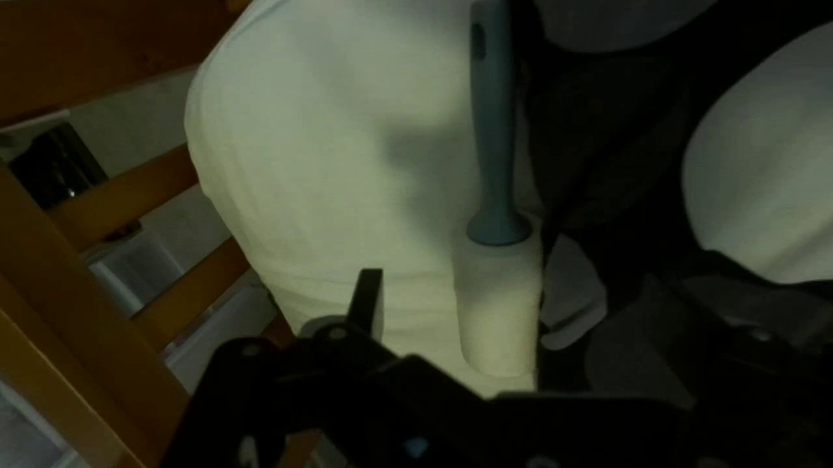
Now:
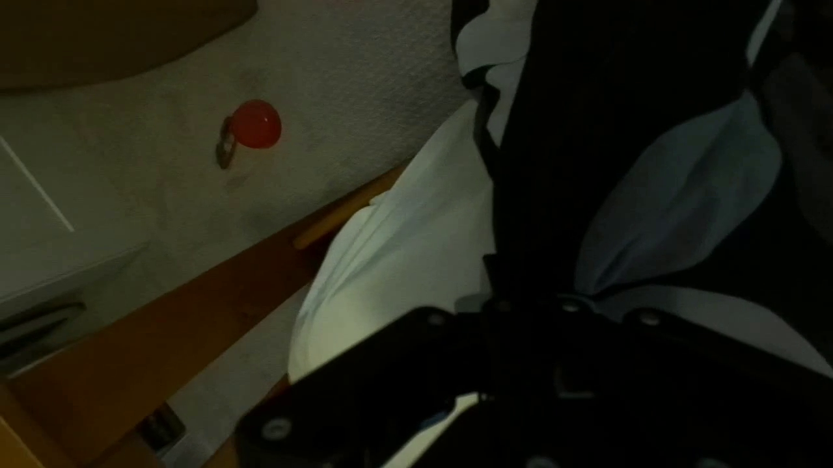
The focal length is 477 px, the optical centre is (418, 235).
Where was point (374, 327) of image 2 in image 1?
[273, 79]
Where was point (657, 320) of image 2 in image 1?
on the gripper
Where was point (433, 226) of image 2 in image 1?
out of view
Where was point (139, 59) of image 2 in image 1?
out of view
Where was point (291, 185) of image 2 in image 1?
out of view
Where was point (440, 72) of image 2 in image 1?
out of view
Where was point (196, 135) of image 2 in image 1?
out of view
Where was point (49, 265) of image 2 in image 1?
out of view
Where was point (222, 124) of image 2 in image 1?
out of view
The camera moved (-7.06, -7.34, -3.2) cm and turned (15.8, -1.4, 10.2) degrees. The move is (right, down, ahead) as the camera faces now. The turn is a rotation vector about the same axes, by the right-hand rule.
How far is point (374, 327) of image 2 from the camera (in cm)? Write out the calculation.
Match in image 1: (273, 79)
Lens distortion: small
With the camera's turn undone = (273, 79) rotated by (-15.8, 1.4, -10.2) degrees = (279, 241)
Disparity in x = 279 - 374 = -95 px
Pixels from centre = 279 - 418 = -139 px
Depth = (focal length * move right - pixels from centre * move ahead) / disparity = (477 * (-7.06) - (-139) * (-3.2)) / (-95) = (-3367.62 - 444.8) / (-95) = -3812.42 / (-95) = 40.1 cm
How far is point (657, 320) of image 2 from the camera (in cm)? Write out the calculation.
Match in image 1: it moves with the camera, so can't triangulate
Depth: about 11.9 cm
